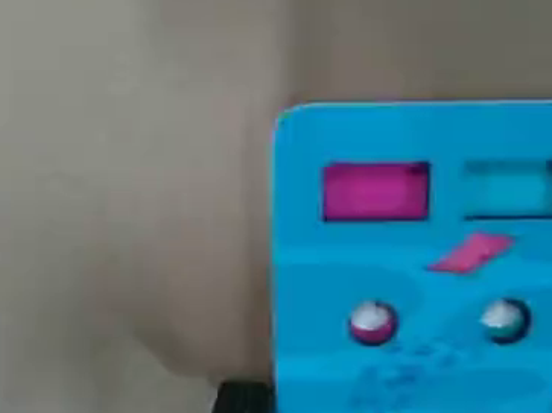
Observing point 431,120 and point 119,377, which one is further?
point 119,377

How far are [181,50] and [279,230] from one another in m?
0.047

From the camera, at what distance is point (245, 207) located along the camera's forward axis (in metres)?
0.143

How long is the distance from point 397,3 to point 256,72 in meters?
0.035

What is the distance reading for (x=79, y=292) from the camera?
0.148 metres

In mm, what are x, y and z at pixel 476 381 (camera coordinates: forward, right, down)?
(141, 49, 43)

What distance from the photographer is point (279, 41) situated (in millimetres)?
135

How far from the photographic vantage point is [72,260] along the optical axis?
14.6cm

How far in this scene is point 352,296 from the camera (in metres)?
0.137

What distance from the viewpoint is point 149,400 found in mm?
153

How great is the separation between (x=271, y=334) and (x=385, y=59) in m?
0.073

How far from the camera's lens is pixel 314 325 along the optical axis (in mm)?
138

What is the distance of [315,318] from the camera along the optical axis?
0.138m

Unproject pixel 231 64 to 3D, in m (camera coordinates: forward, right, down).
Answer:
(0.137, -0.010, -0.033)

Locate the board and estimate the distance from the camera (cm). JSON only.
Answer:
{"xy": [522, 292], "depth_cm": 13.7}

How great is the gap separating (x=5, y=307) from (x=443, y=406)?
112 mm
